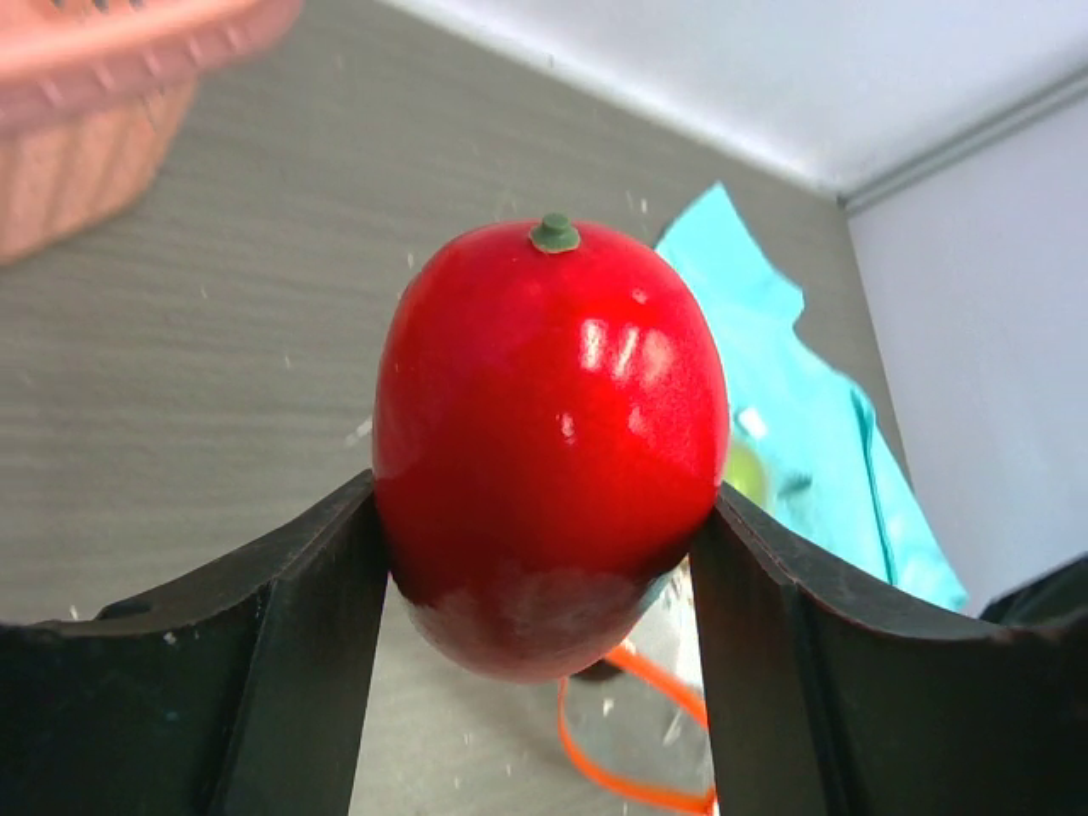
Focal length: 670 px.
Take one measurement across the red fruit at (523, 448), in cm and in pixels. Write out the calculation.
Actual span ≈ 5.6 cm
Edges: (374, 448), (725, 448)
Span in the image = 725 − 374 = 351 px
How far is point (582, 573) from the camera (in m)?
0.101
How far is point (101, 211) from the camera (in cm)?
31.9
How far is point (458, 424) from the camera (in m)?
0.093
